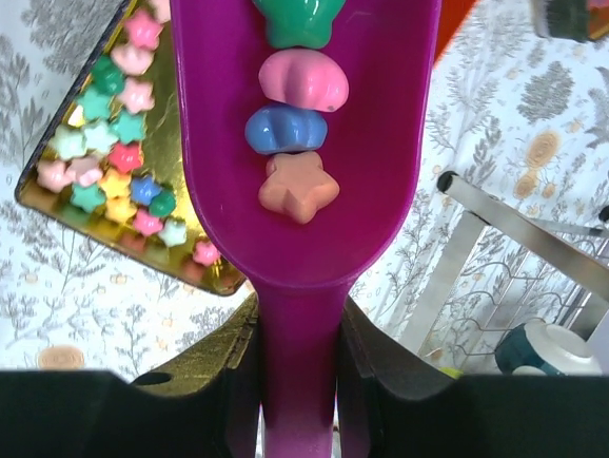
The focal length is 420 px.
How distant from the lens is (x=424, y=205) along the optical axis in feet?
1.401

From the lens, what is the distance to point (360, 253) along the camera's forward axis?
105 mm

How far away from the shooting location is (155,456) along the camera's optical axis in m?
0.043

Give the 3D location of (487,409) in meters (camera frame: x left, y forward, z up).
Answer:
(-0.014, 0.032, -0.014)

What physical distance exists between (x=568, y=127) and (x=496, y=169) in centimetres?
8.9

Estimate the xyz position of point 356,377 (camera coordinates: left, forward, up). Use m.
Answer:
(-0.009, 0.074, -0.027)

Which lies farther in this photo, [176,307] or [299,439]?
[176,307]

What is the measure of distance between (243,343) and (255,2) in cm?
7.7

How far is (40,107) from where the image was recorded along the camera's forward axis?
286mm

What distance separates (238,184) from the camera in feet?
0.352

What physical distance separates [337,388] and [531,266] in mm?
506

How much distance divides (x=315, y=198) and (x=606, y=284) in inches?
10.35

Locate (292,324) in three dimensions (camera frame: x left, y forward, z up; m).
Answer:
(0.003, 0.108, -0.025)

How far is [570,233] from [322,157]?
19.57 inches

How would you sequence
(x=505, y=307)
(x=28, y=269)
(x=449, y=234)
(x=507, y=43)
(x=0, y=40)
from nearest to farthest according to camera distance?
(x=0, y=40) → (x=28, y=269) → (x=507, y=43) → (x=449, y=234) → (x=505, y=307)

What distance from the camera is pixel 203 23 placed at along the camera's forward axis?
0.306ft

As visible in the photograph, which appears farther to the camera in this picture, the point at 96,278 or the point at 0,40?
the point at 96,278

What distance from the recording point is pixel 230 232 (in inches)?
4.16

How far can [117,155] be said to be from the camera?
0.299 m

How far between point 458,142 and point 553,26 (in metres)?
0.118

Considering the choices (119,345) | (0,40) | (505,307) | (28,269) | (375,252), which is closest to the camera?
(375,252)

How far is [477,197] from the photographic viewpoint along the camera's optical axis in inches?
14.87
